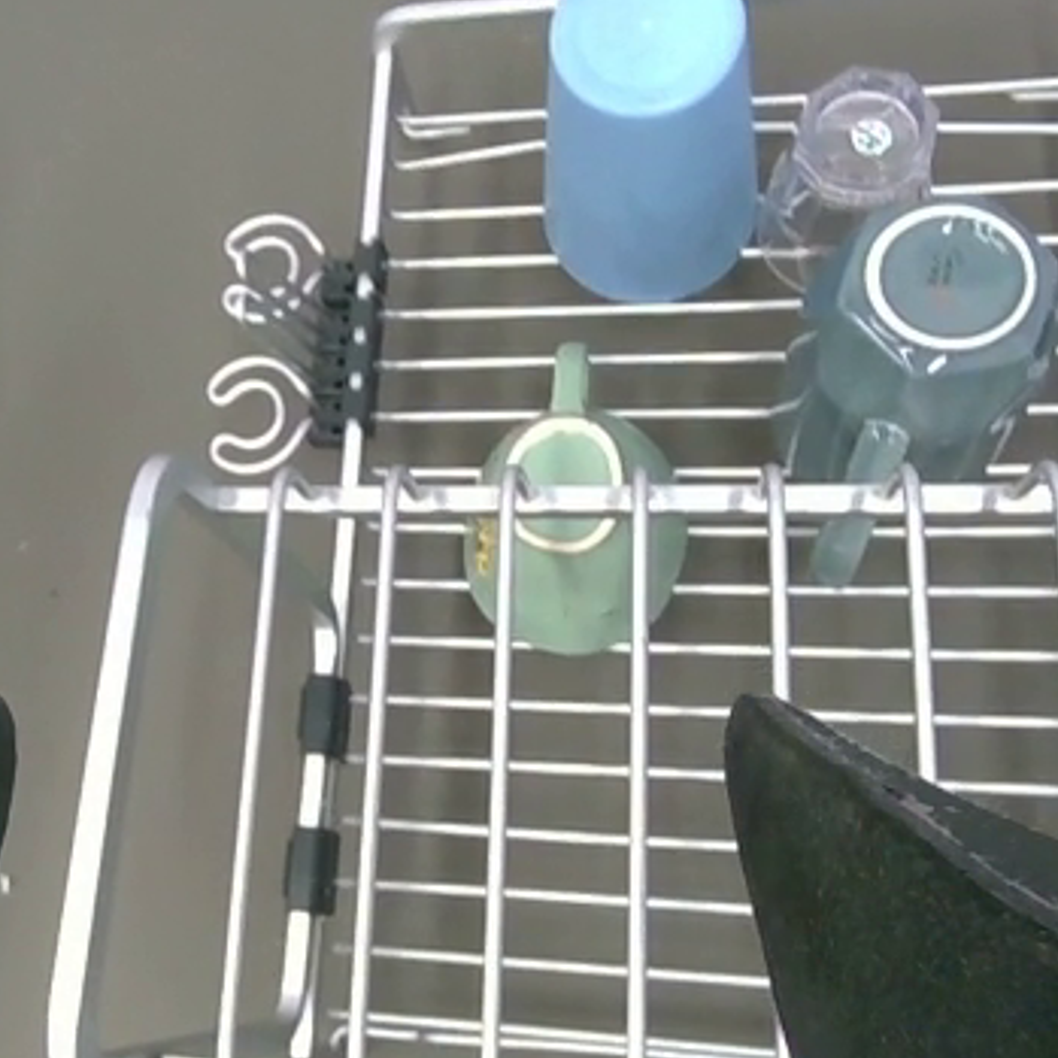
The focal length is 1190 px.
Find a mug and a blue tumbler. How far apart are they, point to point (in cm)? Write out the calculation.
Mug: pixel (920, 362), depth ≈ 34.7 cm
Blue tumbler: pixel (650, 92), depth ≈ 36.6 cm
Offset in the image plane ≈ 11.5 cm
Depth offset = 36.6 - 34.7 = 1.9 cm
Distance = √(offset in the image plane² + depth offset²) = √(11.5² + 1.9²) = 11.7 cm
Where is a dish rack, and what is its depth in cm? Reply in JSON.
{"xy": [980, 644], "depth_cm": 46.2}
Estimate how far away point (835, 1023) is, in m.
0.113
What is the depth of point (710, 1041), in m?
0.447
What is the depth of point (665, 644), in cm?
48.0
